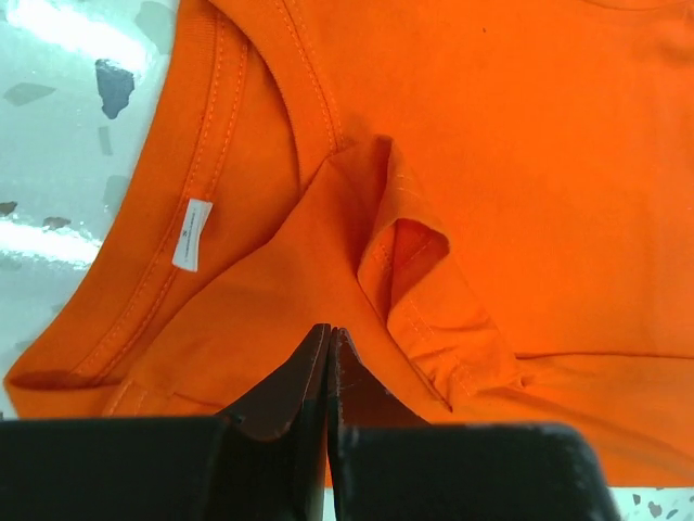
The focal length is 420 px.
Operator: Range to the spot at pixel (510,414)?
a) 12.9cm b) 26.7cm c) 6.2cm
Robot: b) 26.7cm
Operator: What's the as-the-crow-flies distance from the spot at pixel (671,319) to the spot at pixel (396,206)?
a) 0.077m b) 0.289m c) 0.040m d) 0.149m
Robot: b) 0.289m
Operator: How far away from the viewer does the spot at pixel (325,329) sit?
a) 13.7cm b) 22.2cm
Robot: a) 13.7cm
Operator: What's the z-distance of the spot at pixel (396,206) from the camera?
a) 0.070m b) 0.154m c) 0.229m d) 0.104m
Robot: b) 0.154m
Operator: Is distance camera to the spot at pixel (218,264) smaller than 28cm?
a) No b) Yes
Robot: b) Yes
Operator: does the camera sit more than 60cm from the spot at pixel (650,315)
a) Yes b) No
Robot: b) No
